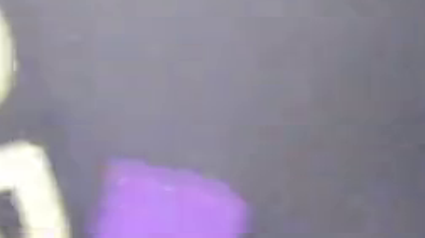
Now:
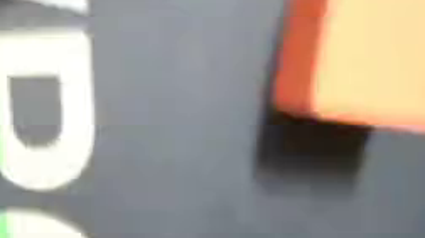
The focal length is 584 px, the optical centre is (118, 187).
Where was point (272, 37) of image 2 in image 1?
out of view
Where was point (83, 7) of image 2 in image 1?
out of view
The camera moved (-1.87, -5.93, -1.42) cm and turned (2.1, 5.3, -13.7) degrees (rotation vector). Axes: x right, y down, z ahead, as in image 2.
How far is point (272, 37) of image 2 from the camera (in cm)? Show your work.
Same point in image 1: out of view, so can't triangulate
Estimated depth: about 12.1 cm
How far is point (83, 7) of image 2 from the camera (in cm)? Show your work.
Same point in image 1: out of view, so can't triangulate
Estimated depth: about 11.7 cm
